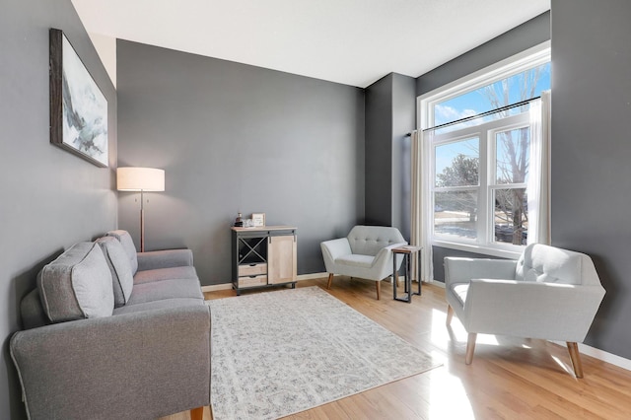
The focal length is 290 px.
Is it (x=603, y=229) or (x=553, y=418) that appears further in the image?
(x=603, y=229)

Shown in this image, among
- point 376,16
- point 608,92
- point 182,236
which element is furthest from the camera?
point 182,236

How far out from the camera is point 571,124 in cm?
229

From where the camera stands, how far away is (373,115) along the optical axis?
4.61 m

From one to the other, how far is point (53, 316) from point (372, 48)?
3799 mm

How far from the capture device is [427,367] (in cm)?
202

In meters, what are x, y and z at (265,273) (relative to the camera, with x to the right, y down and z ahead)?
(-0.65, 0.83, 3.75)

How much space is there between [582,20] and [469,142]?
1.56 m

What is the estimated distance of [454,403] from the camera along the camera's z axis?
5.44 ft

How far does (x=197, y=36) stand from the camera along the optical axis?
3266 mm

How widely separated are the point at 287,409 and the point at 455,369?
1209mm

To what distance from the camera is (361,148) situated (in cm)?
482

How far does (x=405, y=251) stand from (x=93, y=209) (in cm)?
316

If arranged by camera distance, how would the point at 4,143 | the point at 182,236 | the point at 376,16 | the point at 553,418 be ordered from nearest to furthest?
1. the point at 4,143
2. the point at 553,418
3. the point at 376,16
4. the point at 182,236

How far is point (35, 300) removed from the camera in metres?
1.31

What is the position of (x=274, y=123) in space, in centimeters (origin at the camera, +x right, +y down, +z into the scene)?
(-59, -125, 416)

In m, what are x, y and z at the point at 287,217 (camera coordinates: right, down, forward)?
(-0.42, 0.11, 4.24)

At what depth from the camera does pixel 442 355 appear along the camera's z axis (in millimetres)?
2184

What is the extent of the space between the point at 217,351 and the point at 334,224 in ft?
9.01

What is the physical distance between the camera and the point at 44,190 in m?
1.57

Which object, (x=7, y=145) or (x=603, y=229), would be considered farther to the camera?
(x=603, y=229)

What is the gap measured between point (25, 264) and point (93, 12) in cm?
276

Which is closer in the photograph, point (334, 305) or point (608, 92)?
point (608, 92)
